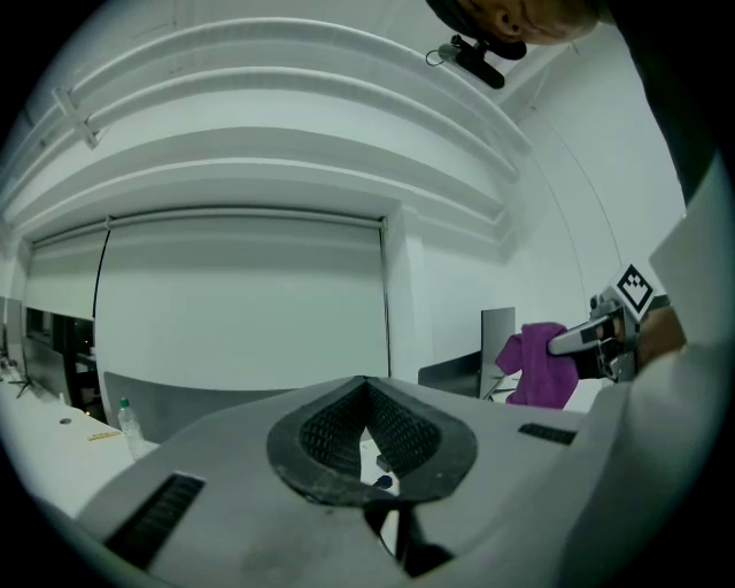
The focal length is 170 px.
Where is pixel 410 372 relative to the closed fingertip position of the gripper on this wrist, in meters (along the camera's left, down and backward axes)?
(-0.187, 0.306, -0.611)

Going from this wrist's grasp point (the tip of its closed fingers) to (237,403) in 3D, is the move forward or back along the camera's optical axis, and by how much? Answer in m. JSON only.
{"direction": "forward", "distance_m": 0.278}

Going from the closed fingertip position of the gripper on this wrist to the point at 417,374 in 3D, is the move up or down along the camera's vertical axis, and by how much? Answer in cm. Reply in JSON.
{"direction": "down", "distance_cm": 27.0}

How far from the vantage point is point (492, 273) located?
3.494 ft

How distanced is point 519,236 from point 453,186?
69.5cm

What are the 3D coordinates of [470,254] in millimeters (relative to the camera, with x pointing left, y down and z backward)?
(-657, -244, -995)

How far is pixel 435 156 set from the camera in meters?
0.864

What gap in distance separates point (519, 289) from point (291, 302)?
1.548 m

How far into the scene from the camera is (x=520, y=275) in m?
1.067

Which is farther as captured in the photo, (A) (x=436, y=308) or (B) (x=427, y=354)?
(A) (x=436, y=308)

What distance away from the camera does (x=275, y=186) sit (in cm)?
64.1

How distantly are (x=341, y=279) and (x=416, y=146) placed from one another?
0.895 metres

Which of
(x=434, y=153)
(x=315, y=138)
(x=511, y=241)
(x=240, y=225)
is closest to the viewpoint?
(x=315, y=138)

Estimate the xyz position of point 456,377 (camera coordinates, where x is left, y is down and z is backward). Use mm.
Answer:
(-411, 390, -698)

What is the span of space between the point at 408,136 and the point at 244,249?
3.659 feet

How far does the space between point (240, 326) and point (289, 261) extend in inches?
14.84

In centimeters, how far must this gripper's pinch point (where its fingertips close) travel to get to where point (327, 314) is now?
72.8

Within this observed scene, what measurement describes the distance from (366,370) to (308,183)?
923mm

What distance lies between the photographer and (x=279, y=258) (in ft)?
2.514

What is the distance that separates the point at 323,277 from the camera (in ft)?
2.723

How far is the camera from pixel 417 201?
35.06 inches

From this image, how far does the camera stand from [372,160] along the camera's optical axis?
2.530 feet

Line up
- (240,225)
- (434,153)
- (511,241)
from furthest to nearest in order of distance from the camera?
(511,241) → (434,153) → (240,225)

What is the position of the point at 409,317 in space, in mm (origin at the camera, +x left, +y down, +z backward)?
(-190, 112, -758)

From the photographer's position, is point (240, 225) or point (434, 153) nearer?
point (240, 225)

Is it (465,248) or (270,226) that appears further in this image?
(465,248)

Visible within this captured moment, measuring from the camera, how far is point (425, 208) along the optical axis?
0.906 metres
